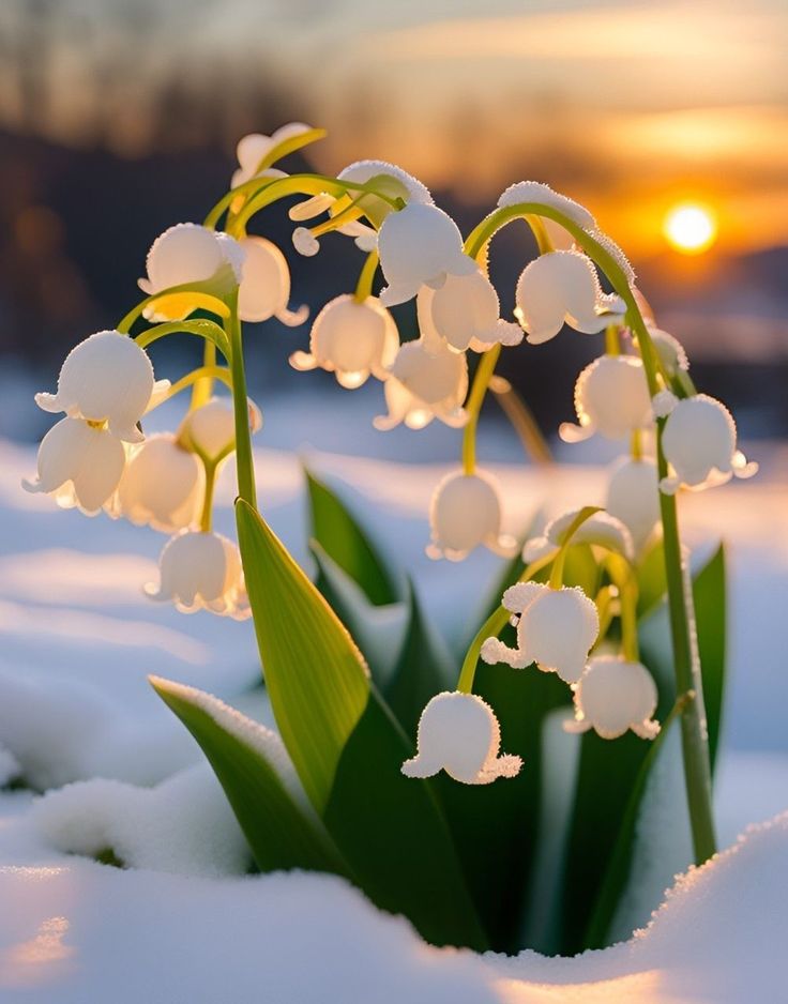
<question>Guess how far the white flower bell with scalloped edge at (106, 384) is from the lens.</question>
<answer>approximately 20.5 cm</answer>
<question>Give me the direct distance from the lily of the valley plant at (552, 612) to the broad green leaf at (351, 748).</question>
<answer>approximately 2.5 cm</answer>
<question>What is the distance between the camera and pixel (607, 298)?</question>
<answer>approximately 21.9 cm</answer>
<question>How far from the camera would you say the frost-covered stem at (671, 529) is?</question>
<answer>approximately 22.5 cm</answer>
